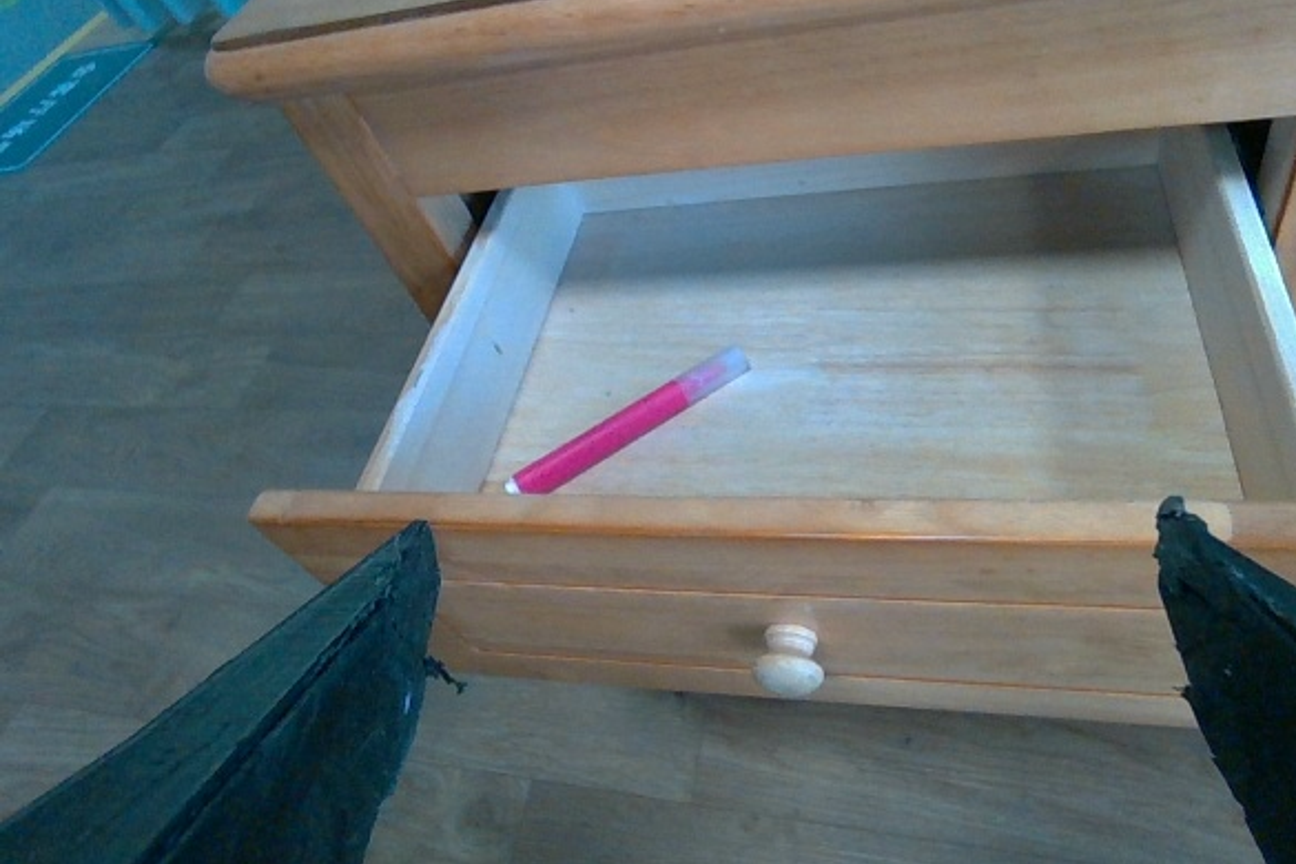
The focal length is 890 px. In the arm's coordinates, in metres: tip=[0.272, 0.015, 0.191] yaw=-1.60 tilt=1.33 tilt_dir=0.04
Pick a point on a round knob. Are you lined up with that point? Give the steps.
Round knob: at (792, 656)
Where the gripper would land if it went straight down: below the image
Gap right in the image: about -0.029 m
Gap up in the image: about 0.080 m
Image right, in the arm's axes = (cos(yaw), sin(yaw)) = (cos(-1.60), sin(-1.60)) = (-0.029, -1.000)
Image up, in the arm's axes = (-sin(yaw), cos(yaw)) = (1.000, -0.029)
Move = gap right * image right + gap up * image up = -0.029 * (-0.029, -1.000) + 0.080 * (1.000, -0.029) = (0.081, 0.027) m
Goal = tip + move = (0.272, 0.015) + (0.081, 0.027) = (0.353, 0.042) m
Distance to move = sqrt(0.081^2 + 0.027^2) = 0.085 m
Lined up (within 0.02 m)? 0.085 >= 0.02, so no
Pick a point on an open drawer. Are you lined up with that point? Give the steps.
Open drawer: at (887, 548)
Where the gripper would land if it went straight down: below the image
Gap right in the image: about 0.009 m
Gap up in the image: about 0.082 m
Image right, in the arm's axes = (cos(yaw), sin(yaw)) = (cos(-1.60), sin(-1.60)) = (-0.029, -1.000)
Image up, in the arm's axes = (-sin(yaw), cos(yaw)) = (1.000, -0.029)
Move = gap right * image right + gap up * image up = 0.009 * (-0.029, -1.000) + 0.082 * (1.000, -0.029) = (0.082, -0.011) m
Goal = tip + move = (0.272, 0.015) + (0.082, -0.011) = (0.354, 0.004) m
Distance to move = sqrt(0.082^2 + (-0.011)^2) = 0.083 m
Lined up (within 0.02 m)? 0.083 >= 0.02, so no
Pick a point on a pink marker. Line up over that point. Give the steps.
Pink marker: at (625, 424)
Where the gripper would land if it went straight down: below the image
Gap right in the image: about -0.107 m
Gap up in the image: about 0.219 m
Image right, in the arm's axes = (cos(yaw), sin(yaw)) = (cos(-1.60), sin(-1.60)) = (-0.029, -1.000)
Image up, in the arm's axes = (-sin(yaw), cos(yaw)) = (1.000, -0.029)
Move = gap right * image right + gap up * image up = -0.107 * (-0.029, -1.000) + 0.219 * (1.000, -0.029) = (0.222, 0.101) m
Goal = tip + move = (0.272, 0.015) + (0.222, 0.101) = (0.494, 0.116) m
Distance to move = sqrt(0.222^2 + 0.101^2) = 0.244 m
Lined up to begin with (within 0.02 m)? 0.244 >= 0.02, so no
